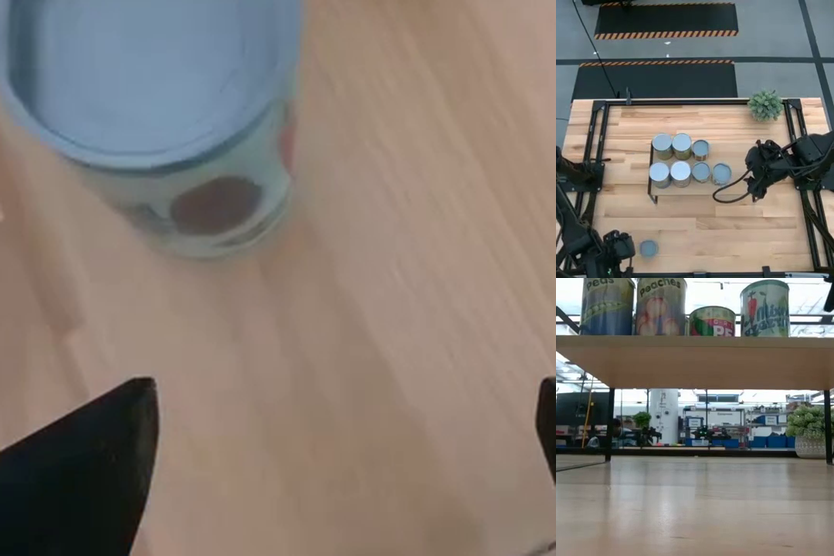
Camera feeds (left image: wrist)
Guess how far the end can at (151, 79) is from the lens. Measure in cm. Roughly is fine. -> 13 centimetres
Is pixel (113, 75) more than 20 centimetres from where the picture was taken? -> no
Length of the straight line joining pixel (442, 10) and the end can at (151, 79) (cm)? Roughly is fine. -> 13 centimetres
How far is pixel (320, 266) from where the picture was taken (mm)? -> 197 millimetres
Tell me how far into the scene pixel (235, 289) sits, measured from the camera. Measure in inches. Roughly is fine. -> 8 inches
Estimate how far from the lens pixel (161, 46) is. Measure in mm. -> 129 millimetres
